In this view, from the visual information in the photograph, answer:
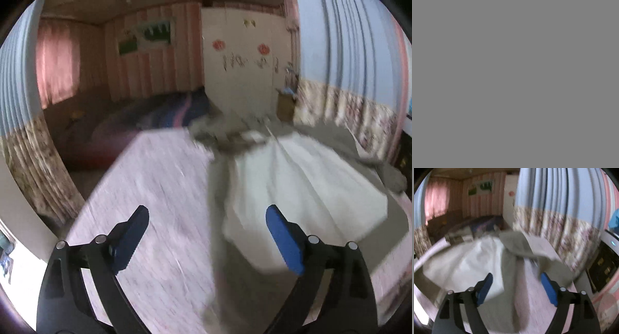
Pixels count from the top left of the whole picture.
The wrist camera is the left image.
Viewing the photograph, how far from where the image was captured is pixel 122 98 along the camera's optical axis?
10.031 feet

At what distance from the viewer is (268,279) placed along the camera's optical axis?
17.5cm

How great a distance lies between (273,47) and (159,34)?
2220 millimetres

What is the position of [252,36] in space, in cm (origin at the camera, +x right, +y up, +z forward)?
(77.8, 213.4, 192.4)

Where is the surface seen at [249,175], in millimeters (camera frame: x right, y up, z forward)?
(106, -27, 383)

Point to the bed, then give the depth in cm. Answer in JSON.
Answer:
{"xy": [159, 185], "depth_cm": 37.0}

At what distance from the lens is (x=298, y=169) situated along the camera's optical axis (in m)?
0.368

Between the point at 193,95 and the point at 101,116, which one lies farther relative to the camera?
the point at 193,95

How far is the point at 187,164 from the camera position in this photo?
0.438 metres

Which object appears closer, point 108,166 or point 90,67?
point 108,166

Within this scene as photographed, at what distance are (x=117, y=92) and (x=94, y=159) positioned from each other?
2.239 meters

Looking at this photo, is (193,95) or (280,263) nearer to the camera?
(280,263)

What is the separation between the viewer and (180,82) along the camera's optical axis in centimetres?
294.9

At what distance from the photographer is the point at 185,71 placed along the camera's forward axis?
280.6cm

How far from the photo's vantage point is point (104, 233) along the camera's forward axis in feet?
0.812

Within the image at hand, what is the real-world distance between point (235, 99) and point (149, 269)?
9.067ft

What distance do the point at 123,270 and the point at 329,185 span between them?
490mm

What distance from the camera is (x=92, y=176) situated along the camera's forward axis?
1.579m
